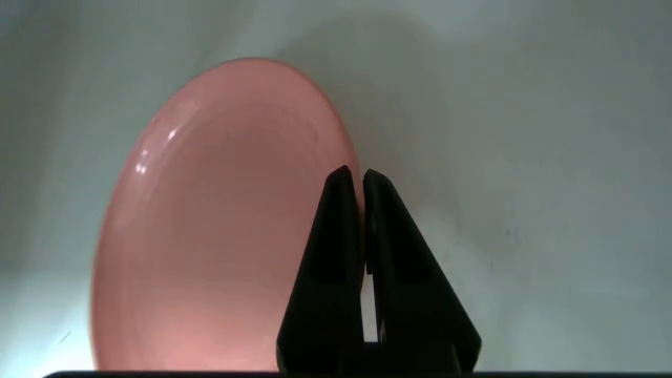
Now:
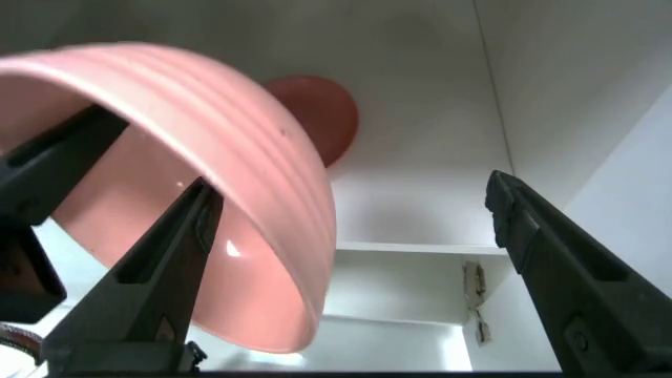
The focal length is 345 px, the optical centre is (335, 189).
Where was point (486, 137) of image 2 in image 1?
out of view
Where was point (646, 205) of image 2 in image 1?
out of view
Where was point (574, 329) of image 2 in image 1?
on the gripper
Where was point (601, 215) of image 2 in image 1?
out of view
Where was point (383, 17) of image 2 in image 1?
out of view
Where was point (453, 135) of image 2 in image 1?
out of view
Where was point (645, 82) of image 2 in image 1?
out of view
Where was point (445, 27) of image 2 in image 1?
out of view
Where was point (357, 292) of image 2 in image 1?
out of view
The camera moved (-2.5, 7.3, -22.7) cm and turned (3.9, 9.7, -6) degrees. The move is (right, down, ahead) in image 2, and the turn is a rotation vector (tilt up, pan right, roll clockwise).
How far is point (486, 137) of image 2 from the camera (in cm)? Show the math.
Same point in image 1: out of view, so can't triangulate
Estimated depth ~ 32.6 cm
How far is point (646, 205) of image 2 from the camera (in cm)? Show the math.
Same point in image 1: out of view, so can't triangulate
Estimated depth ~ 14.9 cm
